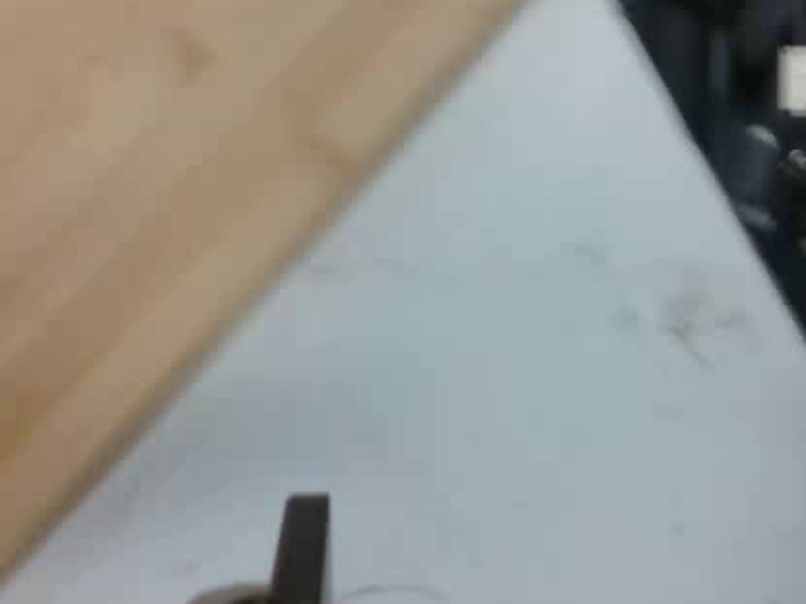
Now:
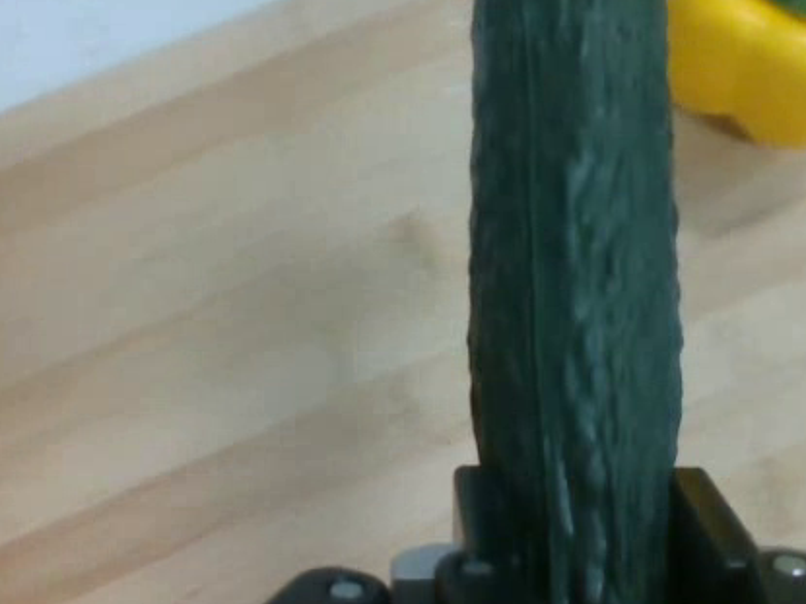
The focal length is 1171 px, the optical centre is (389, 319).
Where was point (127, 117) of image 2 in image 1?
out of view
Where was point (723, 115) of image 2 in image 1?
out of view
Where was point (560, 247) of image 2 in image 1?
out of view
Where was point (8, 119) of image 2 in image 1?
out of view
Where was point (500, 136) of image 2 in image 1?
out of view
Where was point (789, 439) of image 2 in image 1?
out of view
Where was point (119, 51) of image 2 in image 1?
out of view
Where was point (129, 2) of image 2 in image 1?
out of view
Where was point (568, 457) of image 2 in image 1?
out of view
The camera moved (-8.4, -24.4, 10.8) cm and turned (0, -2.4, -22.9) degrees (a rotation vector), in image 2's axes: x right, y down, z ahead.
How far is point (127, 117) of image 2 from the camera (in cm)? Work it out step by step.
Match in image 1: out of view, so can't triangulate
Estimated depth ≈ 39.9 cm
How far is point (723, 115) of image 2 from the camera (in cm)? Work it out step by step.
Match in image 1: out of view, so can't triangulate
Estimated depth ≈ 39.2 cm
